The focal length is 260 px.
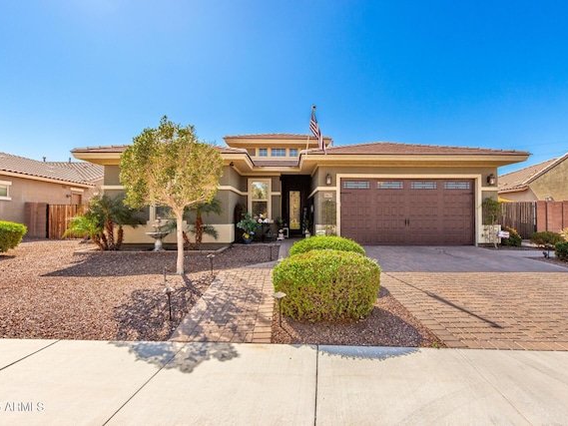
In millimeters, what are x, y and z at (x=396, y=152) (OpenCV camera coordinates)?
(4489, -2420, 10281)

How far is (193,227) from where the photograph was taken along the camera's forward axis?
33.9 ft

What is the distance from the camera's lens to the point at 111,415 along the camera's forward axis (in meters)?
2.10

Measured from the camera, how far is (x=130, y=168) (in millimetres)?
6232

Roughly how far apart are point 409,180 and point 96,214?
38.5 ft

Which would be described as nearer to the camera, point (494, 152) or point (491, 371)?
point (491, 371)

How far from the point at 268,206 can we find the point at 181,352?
10664 mm

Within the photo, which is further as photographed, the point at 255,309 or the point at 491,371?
the point at 255,309

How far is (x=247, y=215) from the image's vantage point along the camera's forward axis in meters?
11.7

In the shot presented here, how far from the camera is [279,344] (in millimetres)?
3175

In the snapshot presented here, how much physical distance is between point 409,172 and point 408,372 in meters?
9.52

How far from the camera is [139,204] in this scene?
255 inches

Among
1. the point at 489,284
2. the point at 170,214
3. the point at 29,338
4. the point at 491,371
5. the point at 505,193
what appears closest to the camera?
the point at 491,371

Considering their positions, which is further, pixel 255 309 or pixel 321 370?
pixel 255 309

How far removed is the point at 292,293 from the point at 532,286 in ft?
17.0

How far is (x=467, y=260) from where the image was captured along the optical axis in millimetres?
7707

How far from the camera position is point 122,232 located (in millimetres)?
9888

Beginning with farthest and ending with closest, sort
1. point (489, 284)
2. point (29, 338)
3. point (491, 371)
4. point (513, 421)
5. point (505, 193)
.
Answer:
point (505, 193)
point (489, 284)
point (29, 338)
point (491, 371)
point (513, 421)

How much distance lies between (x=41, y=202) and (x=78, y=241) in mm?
5652

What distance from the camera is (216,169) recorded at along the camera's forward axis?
22.5 ft

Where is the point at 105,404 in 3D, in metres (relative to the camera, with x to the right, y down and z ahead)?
(-1.46, 1.57, 2.22)

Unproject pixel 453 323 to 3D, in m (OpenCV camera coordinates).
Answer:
(2.38, 1.55, 3.60)

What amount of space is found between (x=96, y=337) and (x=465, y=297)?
5750 millimetres
